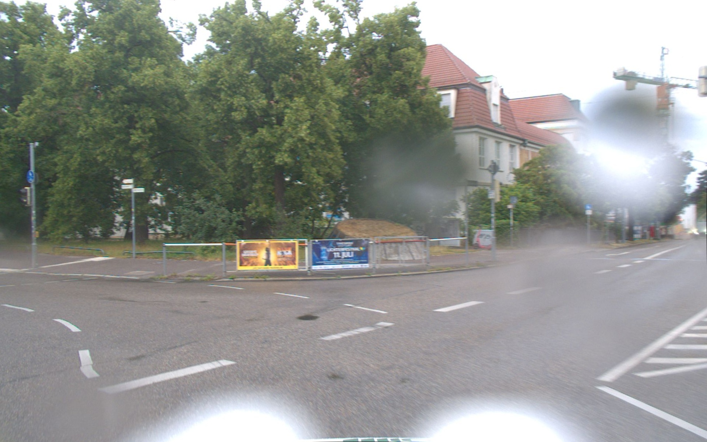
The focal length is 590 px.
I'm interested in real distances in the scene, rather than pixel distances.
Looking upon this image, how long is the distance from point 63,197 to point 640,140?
1888 inches

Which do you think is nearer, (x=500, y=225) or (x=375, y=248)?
(x=375, y=248)

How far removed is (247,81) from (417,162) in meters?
12.1

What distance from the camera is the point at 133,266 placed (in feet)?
66.3

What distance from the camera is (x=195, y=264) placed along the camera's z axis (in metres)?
20.6

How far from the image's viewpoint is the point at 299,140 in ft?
72.5

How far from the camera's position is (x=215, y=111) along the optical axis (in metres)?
24.5

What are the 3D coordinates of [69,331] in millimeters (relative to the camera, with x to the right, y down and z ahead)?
(-4189, 1568, 8603)

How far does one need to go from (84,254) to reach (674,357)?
74.4 feet

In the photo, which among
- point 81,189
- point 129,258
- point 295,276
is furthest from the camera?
point 81,189

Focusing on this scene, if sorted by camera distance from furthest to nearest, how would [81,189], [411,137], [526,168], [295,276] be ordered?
[526,168] → [411,137] → [81,189] → [295,276]

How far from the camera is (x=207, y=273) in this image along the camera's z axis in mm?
18234

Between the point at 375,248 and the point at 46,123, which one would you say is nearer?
the point at 375,248

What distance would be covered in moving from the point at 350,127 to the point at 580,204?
28666mm

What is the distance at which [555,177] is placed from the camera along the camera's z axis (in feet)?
166

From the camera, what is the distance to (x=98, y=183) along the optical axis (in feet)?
98.3

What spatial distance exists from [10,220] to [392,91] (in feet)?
65.9

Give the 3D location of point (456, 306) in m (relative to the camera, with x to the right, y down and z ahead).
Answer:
(1.73, 1.50, 10.55)

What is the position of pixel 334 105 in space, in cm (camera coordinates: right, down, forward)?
(-107, -459, 2557)

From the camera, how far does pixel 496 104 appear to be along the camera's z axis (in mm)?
53149

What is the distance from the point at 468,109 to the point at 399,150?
67.0 ft

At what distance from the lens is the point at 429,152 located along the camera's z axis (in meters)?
30.5

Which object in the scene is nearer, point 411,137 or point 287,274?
point 287,274
